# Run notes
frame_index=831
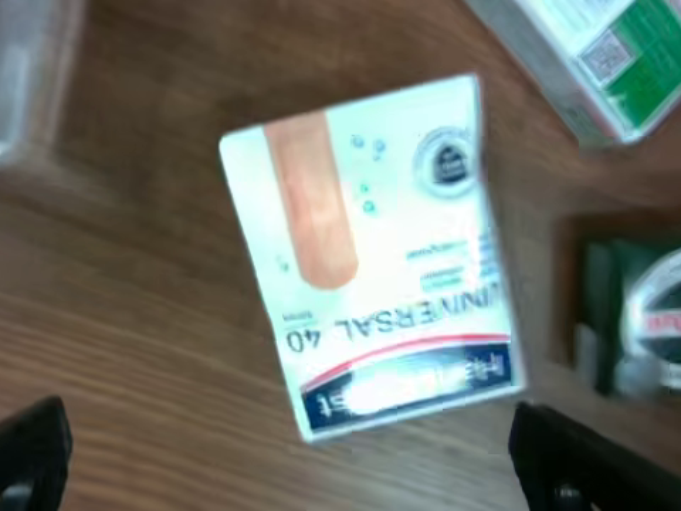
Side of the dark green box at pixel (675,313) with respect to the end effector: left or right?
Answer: Right
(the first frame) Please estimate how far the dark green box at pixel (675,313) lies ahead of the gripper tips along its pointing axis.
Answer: Roughly 70 millimetres
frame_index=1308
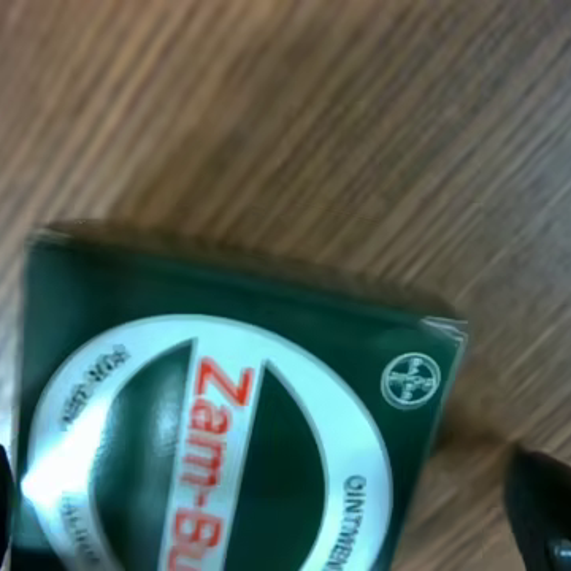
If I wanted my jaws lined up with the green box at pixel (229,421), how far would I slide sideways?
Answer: Left: 6 millimetres
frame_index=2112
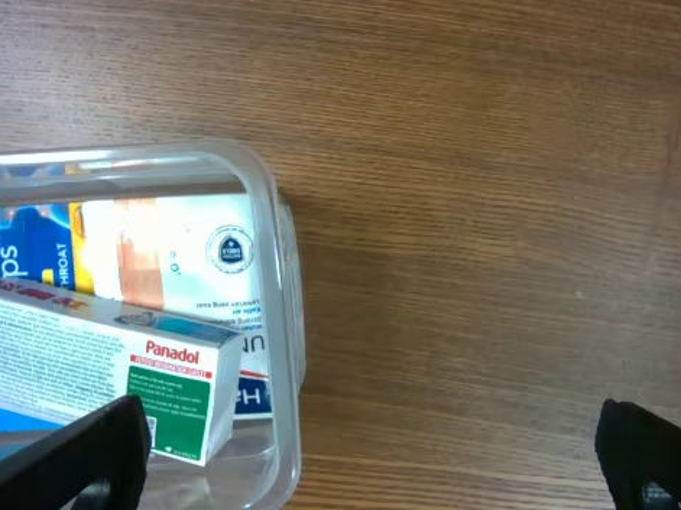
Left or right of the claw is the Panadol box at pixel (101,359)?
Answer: Left
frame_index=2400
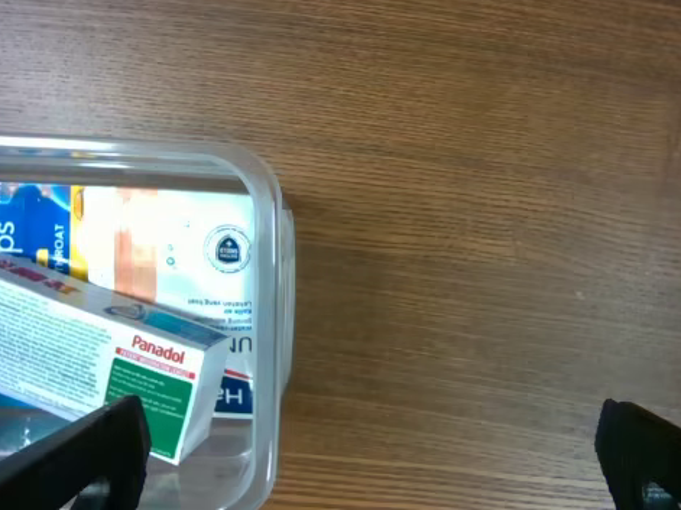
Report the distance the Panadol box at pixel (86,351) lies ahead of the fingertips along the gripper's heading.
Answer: Roughly 78 millimetres
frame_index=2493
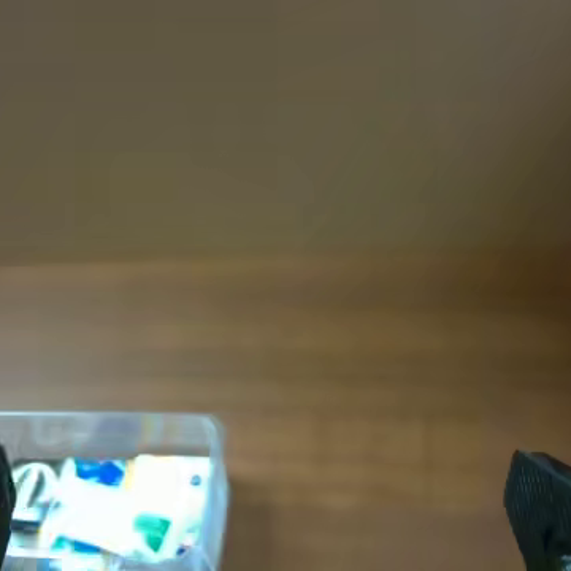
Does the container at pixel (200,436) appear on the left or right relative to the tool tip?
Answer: Left
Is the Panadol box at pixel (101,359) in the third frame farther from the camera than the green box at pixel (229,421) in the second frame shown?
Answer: Yes
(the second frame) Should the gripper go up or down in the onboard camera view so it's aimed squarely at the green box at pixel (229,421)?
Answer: Up
